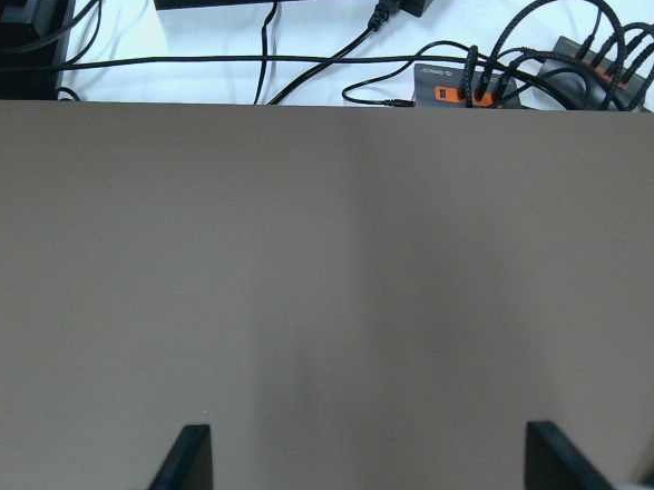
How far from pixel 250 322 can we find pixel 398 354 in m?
0.082

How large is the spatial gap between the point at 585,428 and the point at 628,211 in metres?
0.147

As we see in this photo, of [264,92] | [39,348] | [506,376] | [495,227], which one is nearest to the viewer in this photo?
[39,348]

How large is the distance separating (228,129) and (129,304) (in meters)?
0.124

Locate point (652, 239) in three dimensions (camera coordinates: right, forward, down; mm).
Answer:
(210, 334, -3)

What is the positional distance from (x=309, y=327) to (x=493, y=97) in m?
0.230

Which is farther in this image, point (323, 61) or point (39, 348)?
point (323, 61)

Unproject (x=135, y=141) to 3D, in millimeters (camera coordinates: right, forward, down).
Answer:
(-117, 317, -63)

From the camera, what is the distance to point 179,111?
1.077 ft

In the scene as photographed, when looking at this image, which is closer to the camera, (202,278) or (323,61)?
(202,278)

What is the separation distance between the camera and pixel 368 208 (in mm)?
314

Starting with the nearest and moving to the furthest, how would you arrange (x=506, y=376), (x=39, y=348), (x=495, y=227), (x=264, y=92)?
(x=39, y=348)
(x=506, y=376)
(x=495, y=227)
(x=264, y=92)

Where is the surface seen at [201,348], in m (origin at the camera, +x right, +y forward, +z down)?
(-0.065, 0.269, 0.054)

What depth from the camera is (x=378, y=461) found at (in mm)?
256

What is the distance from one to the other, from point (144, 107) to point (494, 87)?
0.822ft

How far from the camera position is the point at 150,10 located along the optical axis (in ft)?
1.355

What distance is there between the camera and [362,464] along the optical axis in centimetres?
25.4

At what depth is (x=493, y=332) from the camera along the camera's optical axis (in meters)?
0.294

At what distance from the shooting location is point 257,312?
0.280 metres

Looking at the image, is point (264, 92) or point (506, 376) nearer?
point (506, 376)

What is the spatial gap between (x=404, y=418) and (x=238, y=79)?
0.900 ft

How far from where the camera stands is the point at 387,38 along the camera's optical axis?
0.426 metres

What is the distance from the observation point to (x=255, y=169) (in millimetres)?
316
